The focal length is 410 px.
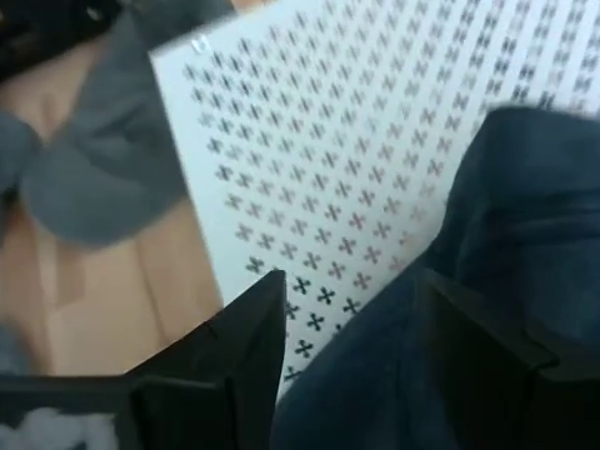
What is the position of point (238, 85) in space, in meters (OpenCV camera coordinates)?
(-0.032, -0.073, 0.216)

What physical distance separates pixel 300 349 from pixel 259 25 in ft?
0.560

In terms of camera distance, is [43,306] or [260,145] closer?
[260,145]

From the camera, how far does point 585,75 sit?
178 millimetres

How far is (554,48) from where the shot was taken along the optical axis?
0.184 metres

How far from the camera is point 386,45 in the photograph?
20.3 cm

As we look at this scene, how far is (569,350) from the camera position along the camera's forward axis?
6.2 cm

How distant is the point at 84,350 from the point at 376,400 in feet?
0.999

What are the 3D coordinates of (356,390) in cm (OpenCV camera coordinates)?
(2.2, 6.3, 15.2)

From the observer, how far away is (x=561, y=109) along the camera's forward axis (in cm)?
17.5

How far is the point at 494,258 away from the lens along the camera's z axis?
5.70 inches

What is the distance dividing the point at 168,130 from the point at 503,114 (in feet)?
0.848

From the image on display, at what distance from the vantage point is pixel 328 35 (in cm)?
21.2

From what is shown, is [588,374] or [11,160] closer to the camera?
[588,374]

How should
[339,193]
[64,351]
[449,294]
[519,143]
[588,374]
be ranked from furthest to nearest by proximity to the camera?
[64,351] > [339,193] > [519,143] > [449,294] > [588,374]

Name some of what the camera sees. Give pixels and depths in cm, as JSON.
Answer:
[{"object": "stand", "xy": [336, 139], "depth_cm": 19.6}, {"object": "hat", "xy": [586, 251], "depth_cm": 13.5}]

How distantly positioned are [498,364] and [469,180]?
0.113 m

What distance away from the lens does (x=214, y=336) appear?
2.73 inches
